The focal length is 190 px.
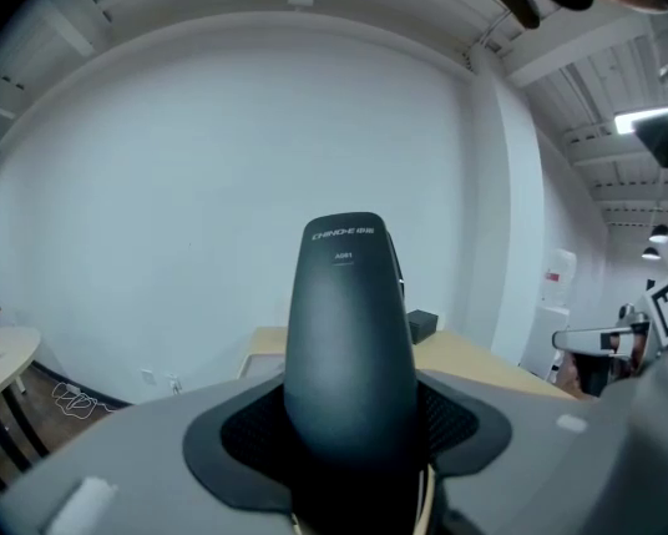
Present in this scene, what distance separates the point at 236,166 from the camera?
75.0cm

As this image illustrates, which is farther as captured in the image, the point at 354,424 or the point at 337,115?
the point at 337,115

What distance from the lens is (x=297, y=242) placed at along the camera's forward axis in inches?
32.72

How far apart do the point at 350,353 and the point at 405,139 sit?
1.114 m

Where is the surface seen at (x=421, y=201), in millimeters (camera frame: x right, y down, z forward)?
(451, -353, 899)

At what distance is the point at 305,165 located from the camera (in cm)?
80.0

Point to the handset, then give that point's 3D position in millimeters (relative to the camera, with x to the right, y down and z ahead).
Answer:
(349, 342), at (8, 38, 90)

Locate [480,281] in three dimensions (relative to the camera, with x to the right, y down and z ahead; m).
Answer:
(0.895, 0.070, 0.956)

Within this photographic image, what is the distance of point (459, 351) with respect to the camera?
2.076 ft

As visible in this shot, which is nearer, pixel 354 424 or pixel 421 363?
pixel 354 424

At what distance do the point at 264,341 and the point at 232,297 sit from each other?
0.835 feet

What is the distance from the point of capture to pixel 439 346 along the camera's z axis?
690 mm

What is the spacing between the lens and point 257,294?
827 millimetres

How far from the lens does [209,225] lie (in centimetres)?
75.9

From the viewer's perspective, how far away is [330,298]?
101 mm

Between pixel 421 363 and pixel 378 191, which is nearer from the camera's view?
pixel 421 363

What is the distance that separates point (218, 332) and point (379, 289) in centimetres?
96.5

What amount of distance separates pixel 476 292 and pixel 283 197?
47.60 inches
